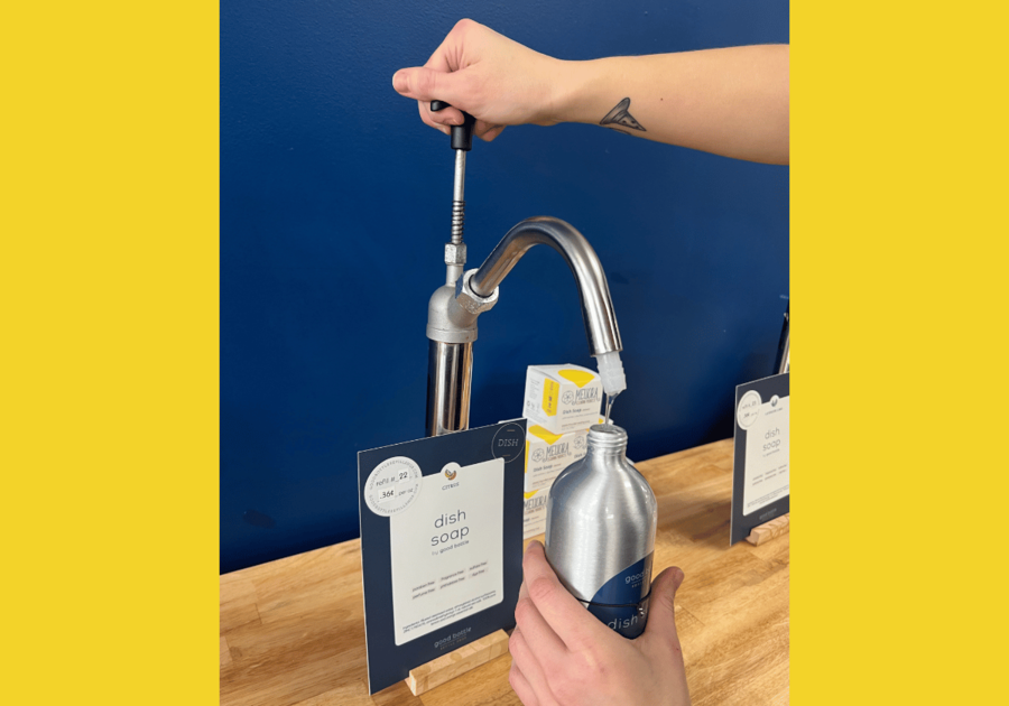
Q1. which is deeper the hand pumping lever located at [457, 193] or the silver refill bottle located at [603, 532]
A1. hand pumping lever

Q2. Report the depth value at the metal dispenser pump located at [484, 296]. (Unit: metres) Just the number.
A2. 0.625

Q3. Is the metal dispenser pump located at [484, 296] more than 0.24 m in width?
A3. No

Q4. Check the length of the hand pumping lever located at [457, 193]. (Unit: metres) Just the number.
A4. 0.161

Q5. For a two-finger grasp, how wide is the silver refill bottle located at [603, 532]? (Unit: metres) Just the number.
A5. 0.074

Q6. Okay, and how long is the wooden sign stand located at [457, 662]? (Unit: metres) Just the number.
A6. 0.100

